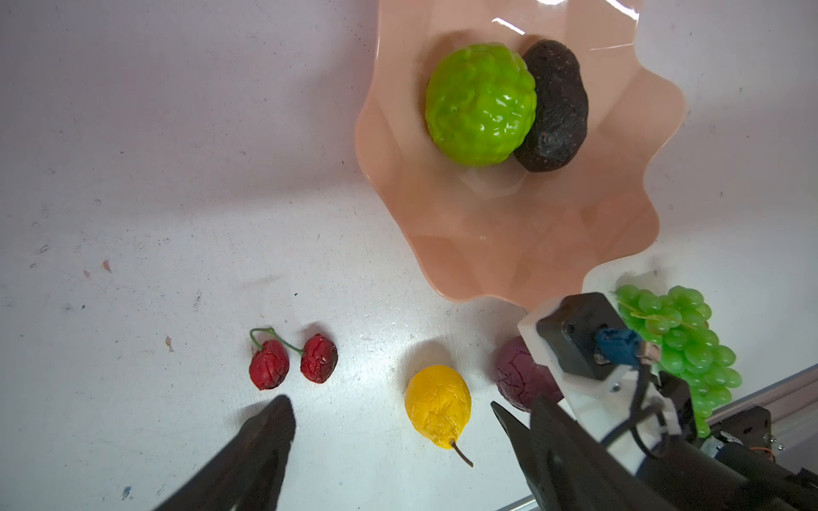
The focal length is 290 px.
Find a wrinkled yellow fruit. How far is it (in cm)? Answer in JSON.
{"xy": [439, 398], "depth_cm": 21.8}
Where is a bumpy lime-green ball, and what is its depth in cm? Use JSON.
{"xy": [481, 96], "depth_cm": 17.6}
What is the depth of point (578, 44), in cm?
23.5
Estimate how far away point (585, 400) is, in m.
0.167
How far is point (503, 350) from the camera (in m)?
0.257
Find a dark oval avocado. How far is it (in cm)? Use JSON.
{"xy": [552, 142], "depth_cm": 21.0}
